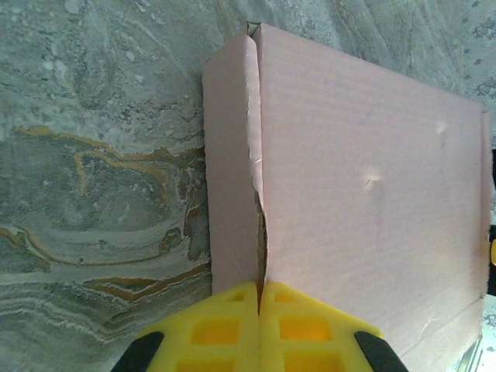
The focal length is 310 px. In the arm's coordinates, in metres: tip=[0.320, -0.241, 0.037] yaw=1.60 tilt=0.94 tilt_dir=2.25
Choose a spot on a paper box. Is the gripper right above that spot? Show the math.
Paper box: at (349, 168)
Going straight down, the gripper lands at: (201, 285)
Error right in the picture ≈ 0.036 m
Error up in the picture ≈ 0.043 m
Picture right, in the arm's axes = (cos(yaw), sin(yaw)) = (cos(1.60), sin(1.60)) = (-0.029, 1.000)
Picture up, in the arm's axes = (-sin(yaw), cos(yaw)) = (-1.000, -0.029)
Move = error right × picture right + error up × picture up = 0.036 × (-0.029, 1.000) + 0.043 × (-1.000, -0.029) = (-0.044, 0.035) m
New position = tip + move = (0.320, -0.241) + (-0.044, 0.035) = (0.276, -0.206) m
Length of the move = √((-0.044)² + 0.035²) = 0.056 m
Lined up (within 0.02 m)? 0.056 ≥ 0.02, so no
